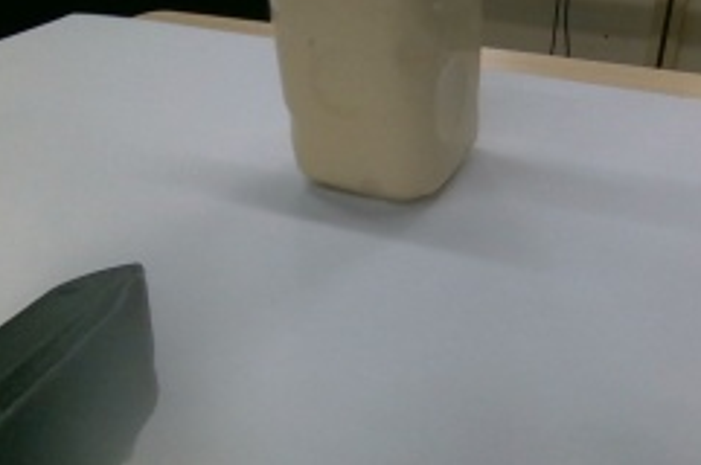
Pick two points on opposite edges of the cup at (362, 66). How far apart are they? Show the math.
Real size ≈ 9.4 cm
Opposite edges: (280, 66), (478, 66)
Size in pixels = 478 - 280 = 198 px
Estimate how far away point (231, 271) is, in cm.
27.4
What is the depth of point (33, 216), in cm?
32.2
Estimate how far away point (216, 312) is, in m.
0.253
